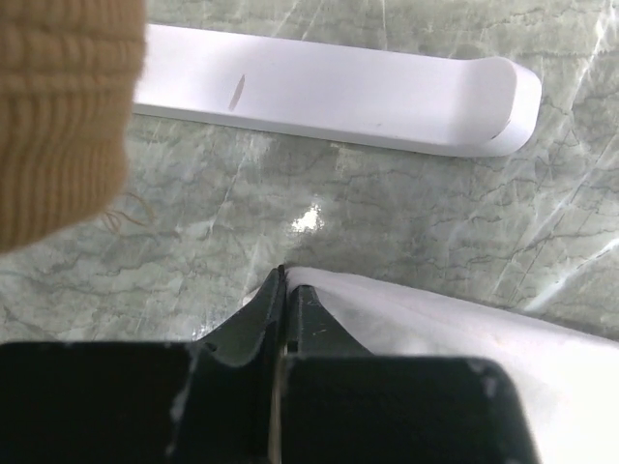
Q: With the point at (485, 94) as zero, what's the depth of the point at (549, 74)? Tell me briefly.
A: Approximately 2.0 cm.
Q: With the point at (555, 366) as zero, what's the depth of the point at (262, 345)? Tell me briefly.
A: Approximately -6.4 cm.
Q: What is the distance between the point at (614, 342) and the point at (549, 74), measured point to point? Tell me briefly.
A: Looks like 10.4 cm.
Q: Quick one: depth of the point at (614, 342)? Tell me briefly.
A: It's 14.3 cm away.
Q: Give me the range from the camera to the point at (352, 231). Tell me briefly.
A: Estimated at 15.1 cm.
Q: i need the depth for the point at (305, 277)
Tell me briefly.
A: It's 14.1 cm away.
